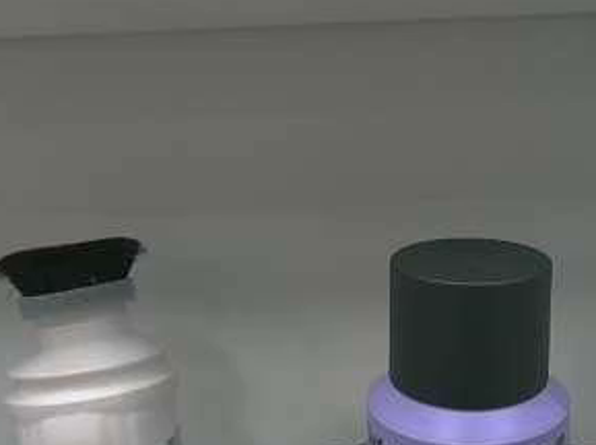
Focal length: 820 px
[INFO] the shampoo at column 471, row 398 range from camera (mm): 154
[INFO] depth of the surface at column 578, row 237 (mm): 243
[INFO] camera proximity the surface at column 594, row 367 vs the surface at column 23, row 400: surface at column 23, row 400
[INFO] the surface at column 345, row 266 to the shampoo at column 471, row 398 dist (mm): 102
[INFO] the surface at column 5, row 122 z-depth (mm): 262
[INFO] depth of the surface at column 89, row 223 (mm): 261
